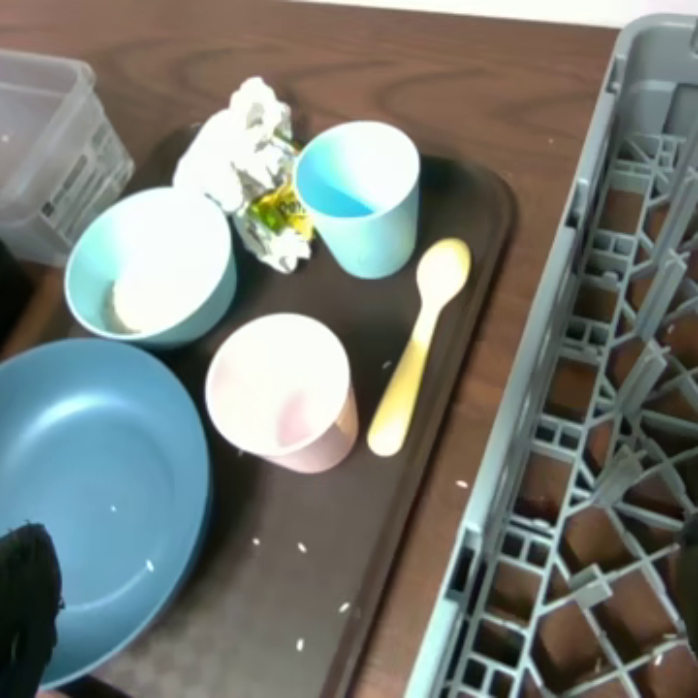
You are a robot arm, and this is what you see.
the blue plate at <61, 448> ahead of fingertips along the gripper's axis: 286mm
the brown tray at <268, 592> L-R distance from jaws: left 51mm
side shift to align with the blue plate at <61, 448>: left 202mm
lateral correction for the pink-and-white cup at <280, 404>: left 48mm
